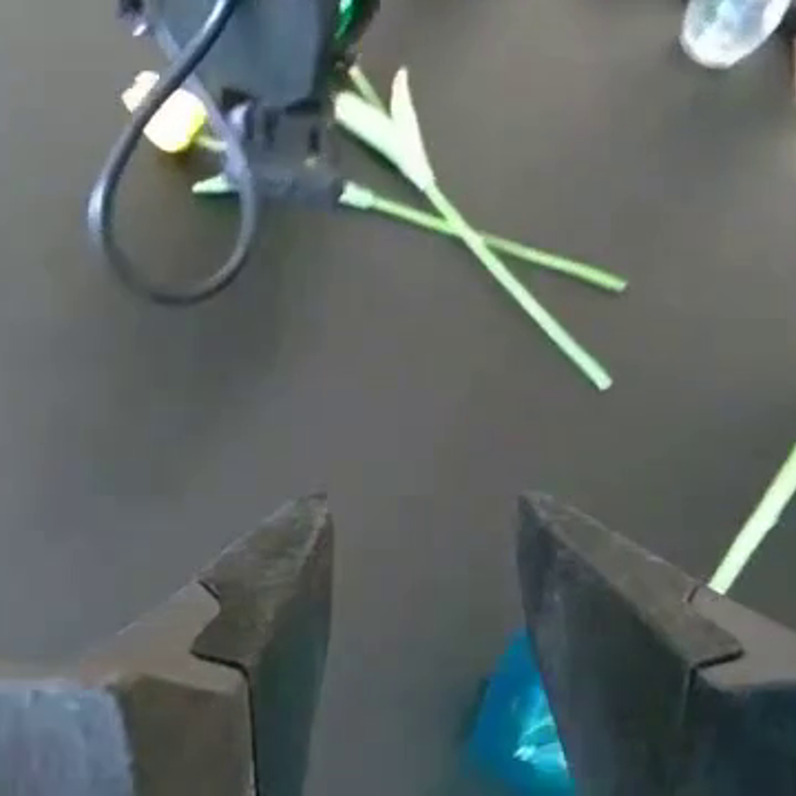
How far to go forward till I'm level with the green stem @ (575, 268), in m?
Roughly 0.367 m ahead of the tips.
